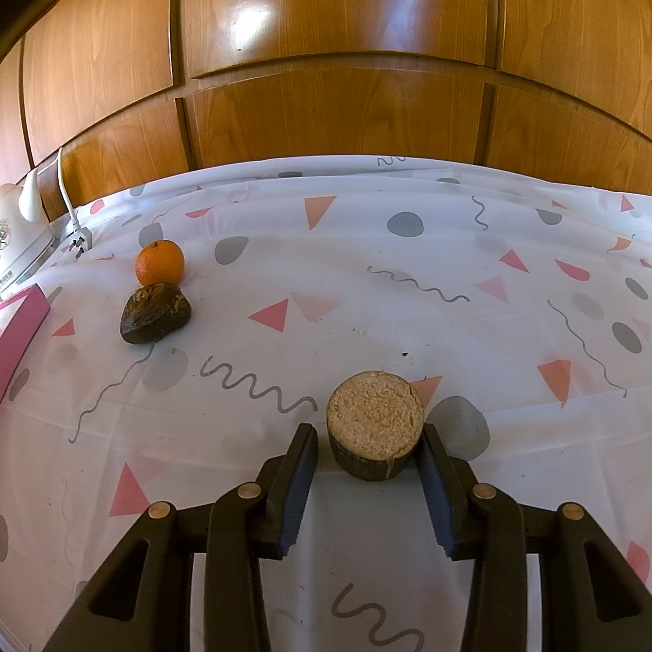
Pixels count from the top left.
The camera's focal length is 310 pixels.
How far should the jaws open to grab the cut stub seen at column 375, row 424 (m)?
0.033

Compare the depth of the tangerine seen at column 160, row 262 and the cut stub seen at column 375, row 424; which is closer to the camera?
cut stub

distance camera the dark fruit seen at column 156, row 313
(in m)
0.145

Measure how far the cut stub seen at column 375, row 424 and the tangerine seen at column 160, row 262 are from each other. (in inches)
7.1

